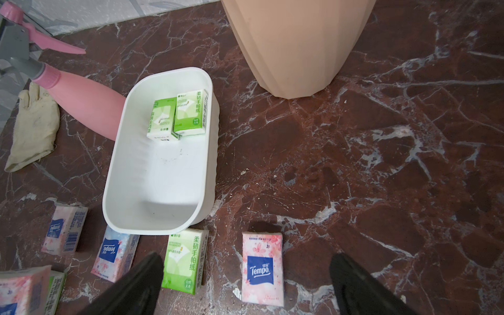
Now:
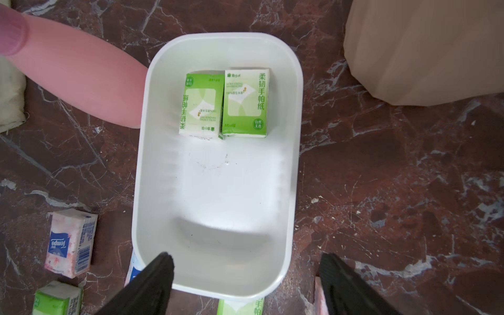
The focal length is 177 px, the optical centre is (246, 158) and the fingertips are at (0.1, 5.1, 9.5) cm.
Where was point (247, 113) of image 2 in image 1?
[189, 115]
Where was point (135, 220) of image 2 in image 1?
[105, 194]
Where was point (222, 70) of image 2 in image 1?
[176, 95]
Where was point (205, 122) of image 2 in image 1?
[163, 125]
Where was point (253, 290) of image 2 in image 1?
[179, 226]
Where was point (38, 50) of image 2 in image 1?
[64, 85]
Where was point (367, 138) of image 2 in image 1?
[276, 123]
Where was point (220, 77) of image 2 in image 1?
[174, 98]
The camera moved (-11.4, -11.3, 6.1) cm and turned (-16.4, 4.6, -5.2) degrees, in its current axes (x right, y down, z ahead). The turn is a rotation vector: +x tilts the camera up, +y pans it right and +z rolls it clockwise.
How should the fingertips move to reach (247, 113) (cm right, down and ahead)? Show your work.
Same point in image 1: (189, 115)
Lens distortion: small
Without the rotation = (189, 115) rotated by (16.4, -4.6, 5.2) degrees = (172, 46)
Disparity in x = 172 − 247 = -75 px
Pixels from centre = 172 − 246 = -74 px
Depth = (focal length × move right − pixels from centre × move ahead) ÷ disparity = (177 × (-11.4) − (-74) × 6.1) ÷ (-75) = (-2017.8 − (-451.4)) ÷ (-75) = -1566.4 ÷ (-75) = 20.9 cm
Right of the camera ≈ 0.1 cm
Down from the camera ≈ -4.9 cm
From the fingertips = (right, down, depth) − fingertips = (0.1, -4.9, 20.9) − (0.1, 5.1, 9.5) = (0.0, -10.0, 11.4) cm
Between the fingers? no
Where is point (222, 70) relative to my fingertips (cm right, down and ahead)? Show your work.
Same point in image 1: (176, 95)
Lens distortion: small
Without the rotation = (176, 95) rotated by (16.4, -4.6, 5.2) degrees = (155, 17)
Disparity in x = 155 − 222 = -67 px
Pixels from centre = 155 − 246 = -91 px
Depth = (focal length × move right − pixels from centre × move ahead) ÷ disparity = (177 × (-11.4) − (-91) × 6.1) ÷ (-67) = (-2017.8 − (-555.1)) ÷ (-67) = -1462.7 ÷ (-67) = 21.8 cm
Right of the camera ≈ -2.8 cm
Down from the camera ≈ -10.0 cm
From the fingertips = (right, down, depth) − fingertips = (-2.8, -10.0, 21.8) − (0.1, 5.1, 9.5) = (-2.9, -15.1, 12.3) cm
Between the fingers? no
